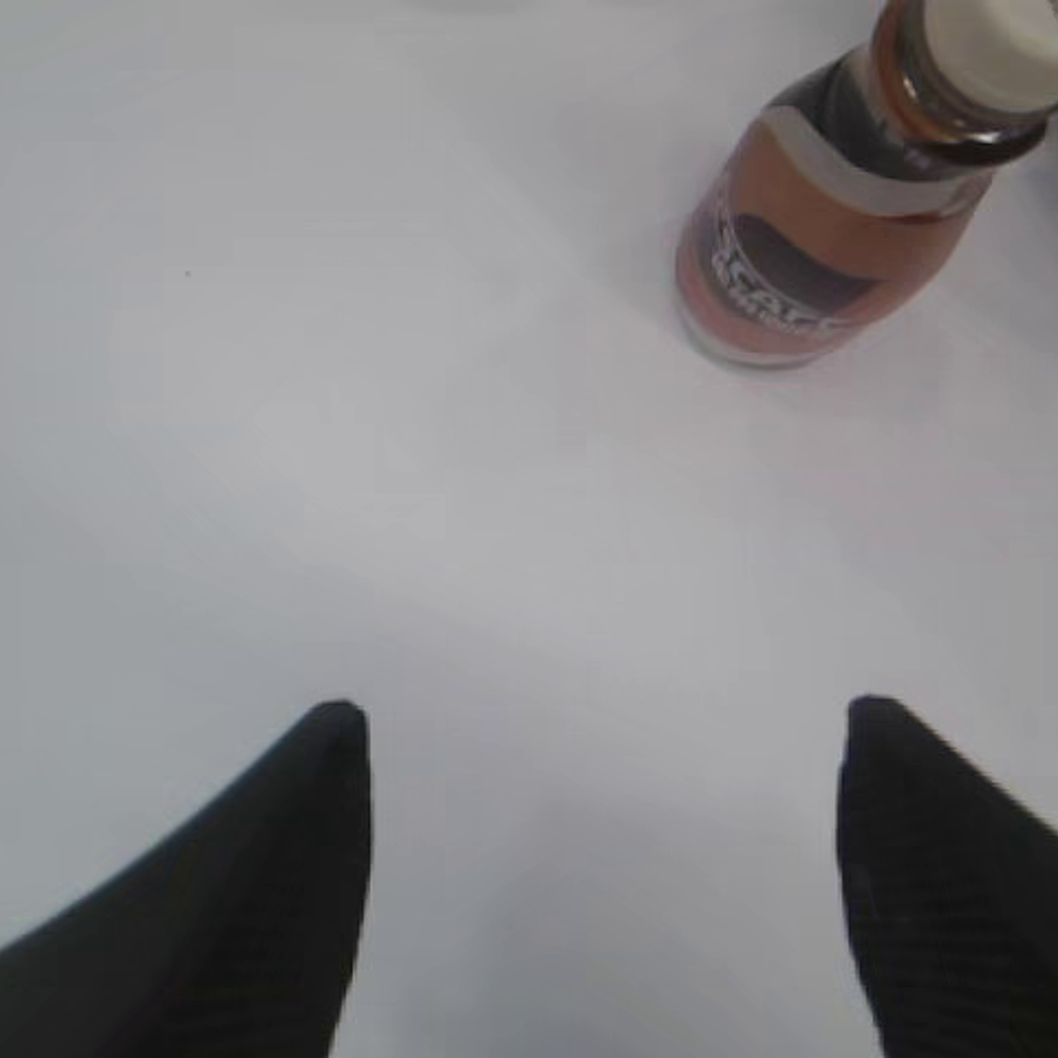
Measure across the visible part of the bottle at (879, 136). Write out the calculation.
Physical span ≈ 4.5 cm
Opposite edges: (807, 76), (973, 215)
Apparent span = √((973 − 807)² + (215 − 76)²) = 217 px
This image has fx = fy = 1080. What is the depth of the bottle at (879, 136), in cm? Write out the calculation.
Distance from the camera = focal length × physical span ÷ apparent span = 1080 × 4.5 ÷ 217 = 22.4 cm
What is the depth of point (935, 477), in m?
0.326
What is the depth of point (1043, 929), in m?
0.076
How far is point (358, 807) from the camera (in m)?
0.112
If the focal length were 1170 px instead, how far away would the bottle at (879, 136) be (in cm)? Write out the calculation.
Distance from the camera = focal length × physical span ÷ apparent span = 1170 × 4.5 ÷ 217 = 24.3 cm
